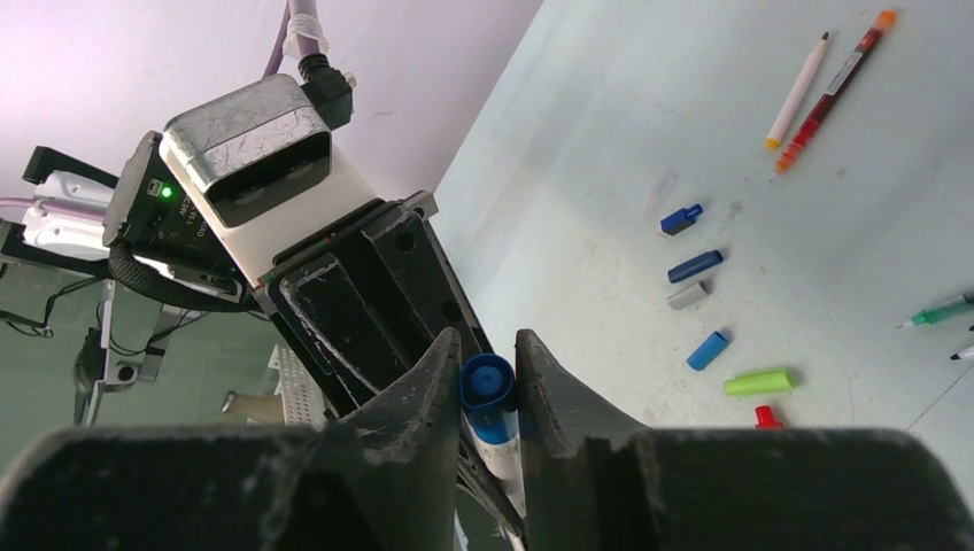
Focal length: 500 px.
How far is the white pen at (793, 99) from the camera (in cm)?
34.4
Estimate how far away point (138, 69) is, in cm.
67.6
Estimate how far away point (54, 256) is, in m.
0.399
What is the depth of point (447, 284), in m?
0.193
